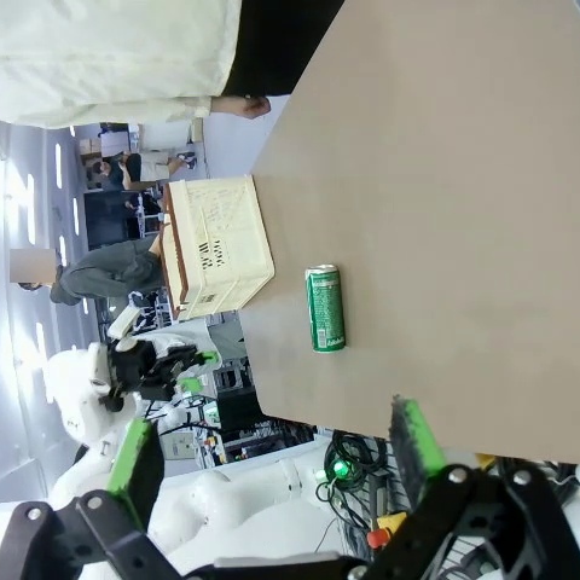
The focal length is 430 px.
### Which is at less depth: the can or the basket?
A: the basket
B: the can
B

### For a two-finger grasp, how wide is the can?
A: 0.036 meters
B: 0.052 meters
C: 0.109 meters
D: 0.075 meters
B

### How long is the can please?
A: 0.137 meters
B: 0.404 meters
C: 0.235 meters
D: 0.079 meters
A

